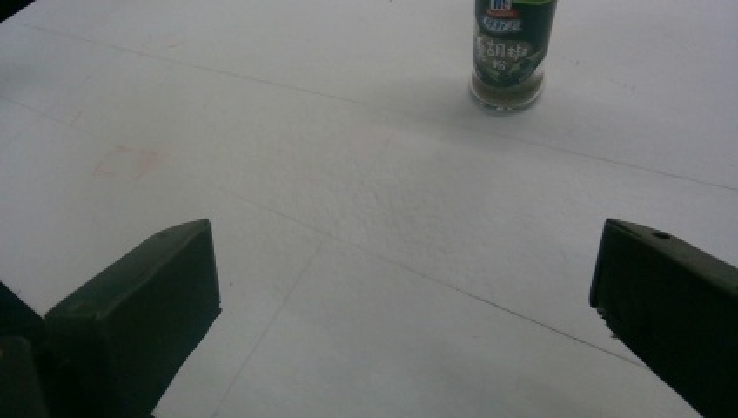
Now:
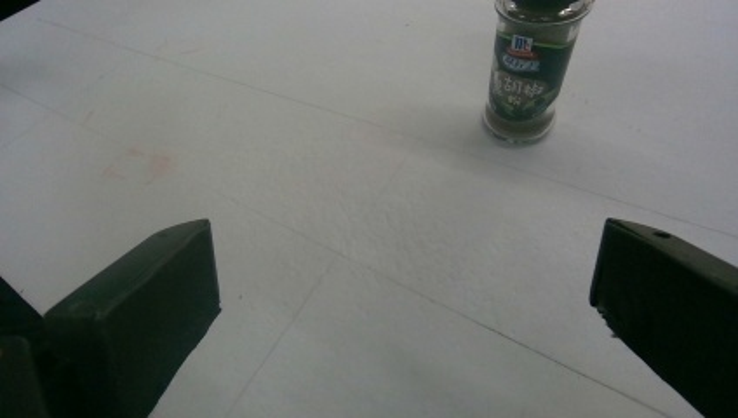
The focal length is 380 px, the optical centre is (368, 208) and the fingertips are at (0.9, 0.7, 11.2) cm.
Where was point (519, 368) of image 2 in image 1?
[514, 337]
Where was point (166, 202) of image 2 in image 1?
[155, 196]
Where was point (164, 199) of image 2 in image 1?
[154, 193]
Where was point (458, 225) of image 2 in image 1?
[448, 198]
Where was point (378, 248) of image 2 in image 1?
[367, 226]
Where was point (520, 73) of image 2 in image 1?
[502, 36]
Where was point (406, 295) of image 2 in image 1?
[397, 271]
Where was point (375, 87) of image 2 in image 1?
[359, 66]
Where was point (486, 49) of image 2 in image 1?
[468, 15]
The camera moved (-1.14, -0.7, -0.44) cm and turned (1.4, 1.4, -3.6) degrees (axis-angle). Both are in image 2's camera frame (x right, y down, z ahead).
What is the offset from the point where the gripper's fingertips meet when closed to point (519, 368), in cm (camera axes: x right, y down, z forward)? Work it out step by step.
Same point in image 1: (514, 337)
Lens distortion: small
Without the rotation = (514, 337) rotated by (-1.4, -1.4, 3.6) degrees = (496, 355)
Parallax in x = 496 - 519 = -23 px
Pixels from centre = 496 - 368 = 128 px
Depth = (focal length × move right - pixels from centre × move ahead) / parallax = (380 × (-1.14) - 128 × (-0.44)) / (-23) = (-433.2 - (-56.32)) / (-23) = -376.88 / (-23) = 16.4 cm
Right of the camera = (x - centre x) × depth / focal length = (519 - 368) × 16.4 / 380 = 6.5 cm
Down from the camera = (y - centre y) × depth / focal length = (368 - 208) × 16.4 / 380 = 6.9 cm
From the fingertips = (right, down, depth) - fingertips = (6.5, 6.9, 16.4) - (0.9, 0.7, 11.2) = (5.6, 6.2, 5.2) cm
Would closing now pinch that exact spot? no
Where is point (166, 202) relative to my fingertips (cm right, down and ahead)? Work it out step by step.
Same point in image 1: (155, 196)
Lens distortion: small
Without the rotation = (155, 196) rotated by (-1.4, -1.4, 3.6) degrees = (144, 191)
Parallax in x = 144 - 166 = -22 px
Pixels from centre = 144 - 368 = -224 px
Depth = (focal length × move right - pixels from centre × move ahead) / parallax = (380 × (-1.14) - (-224) × (-0.44)) / (-22) = (-433.2 - 98.56) / (-22) = -531.76 / (-22) = 24.2 cm
Right of the camera = (x - centre x) × depth / focal length = (166 - 368) × 24.2 / 380 = -12.9 cm
Down from the camera = (y - centre y) × depth / focal length = (202 - 208) × 24.2 / 380 = -0.4 cm
From the fingertips = (right, down, depth) - fingertips = (-12.9, -0.4, 24.2) - (0.9, 0.7, 11.2) = (-13.8, -1.1, 13.0) cm
Would closing now pinch that exact spot? no
